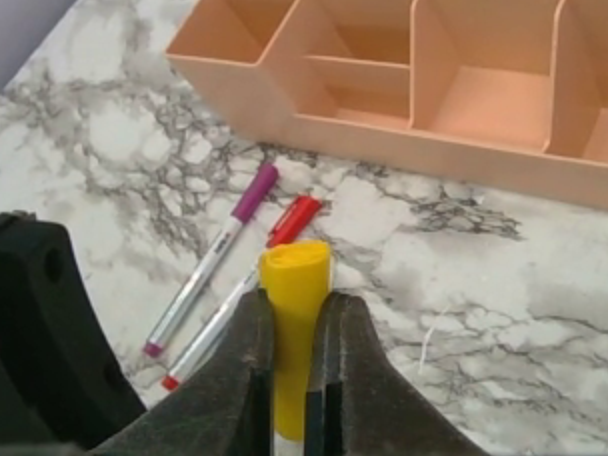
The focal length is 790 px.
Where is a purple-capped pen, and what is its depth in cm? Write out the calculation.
Position in the image: (265, 179)
Edges: (147, 355), (273, 167)
Span in pixels = sqrt((273 - 147)^2 + (355 - 167)^2) = 226 px
Actual span ≈ 14.0 cm
Distance from the camera = focal length * actual span / span in pixels = 790 * 14.0 / 226 = 48.9 cm
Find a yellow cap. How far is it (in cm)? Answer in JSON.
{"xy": [291, 269], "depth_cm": 13.6}
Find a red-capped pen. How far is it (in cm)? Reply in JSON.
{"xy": [301, 213], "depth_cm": 47.8}
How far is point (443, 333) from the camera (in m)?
0.403
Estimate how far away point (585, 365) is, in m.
0.362
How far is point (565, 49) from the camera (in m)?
0.376
